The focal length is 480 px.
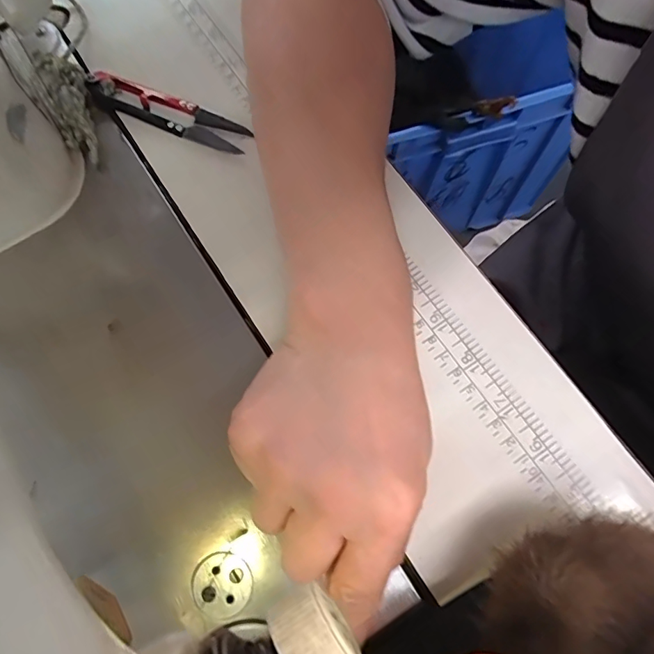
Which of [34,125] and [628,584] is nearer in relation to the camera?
[628,584]

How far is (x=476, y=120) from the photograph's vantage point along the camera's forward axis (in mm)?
711

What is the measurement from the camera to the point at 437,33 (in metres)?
0.287

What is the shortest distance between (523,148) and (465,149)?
0.140 m

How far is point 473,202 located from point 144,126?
2.626 feet

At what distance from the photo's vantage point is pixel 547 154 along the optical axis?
88.1cm

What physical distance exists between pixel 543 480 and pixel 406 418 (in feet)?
0.287

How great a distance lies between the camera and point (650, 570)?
163 mm

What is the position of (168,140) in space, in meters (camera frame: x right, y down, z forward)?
(-0.098, -0.116, 0.299)

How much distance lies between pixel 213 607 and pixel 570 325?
1.077 ft

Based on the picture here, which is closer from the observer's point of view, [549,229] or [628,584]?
[628,584]

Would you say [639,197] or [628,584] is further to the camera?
[639,197]

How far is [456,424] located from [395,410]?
0.208ft

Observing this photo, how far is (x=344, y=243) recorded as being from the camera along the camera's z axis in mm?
214

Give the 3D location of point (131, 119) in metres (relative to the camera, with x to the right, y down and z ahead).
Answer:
(-0.123, -0.131, 0.303)

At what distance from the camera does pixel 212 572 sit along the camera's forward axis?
212 millimetres

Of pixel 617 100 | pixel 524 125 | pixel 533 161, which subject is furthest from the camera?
pixel 533 161

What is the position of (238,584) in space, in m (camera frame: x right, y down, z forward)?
(-0.040, 0.115, 0.210)

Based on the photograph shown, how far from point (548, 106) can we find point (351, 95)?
676 millimetres

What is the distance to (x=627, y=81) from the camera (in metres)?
0.208

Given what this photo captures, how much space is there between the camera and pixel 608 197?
9.39 inches

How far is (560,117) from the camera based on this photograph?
79.4 cm

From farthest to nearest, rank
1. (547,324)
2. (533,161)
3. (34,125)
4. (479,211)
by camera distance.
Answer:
(479,211) → (533,161) → (547,324) → (34,125)
